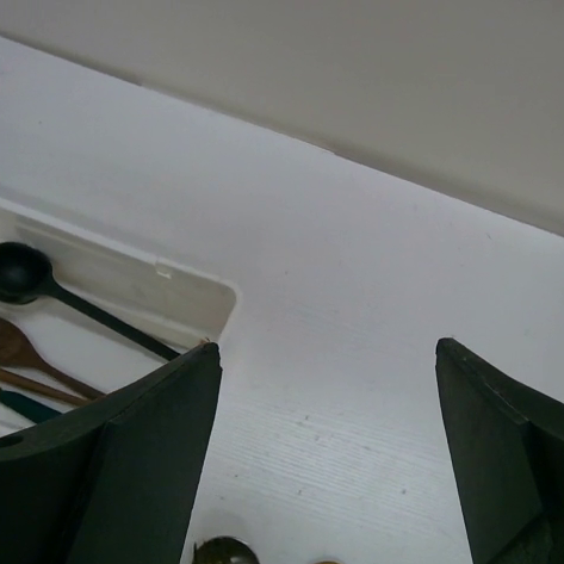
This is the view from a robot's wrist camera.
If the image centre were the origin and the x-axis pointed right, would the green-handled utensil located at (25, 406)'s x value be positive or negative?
Negative.
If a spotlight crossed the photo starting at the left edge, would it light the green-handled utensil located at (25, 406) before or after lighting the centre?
Before.
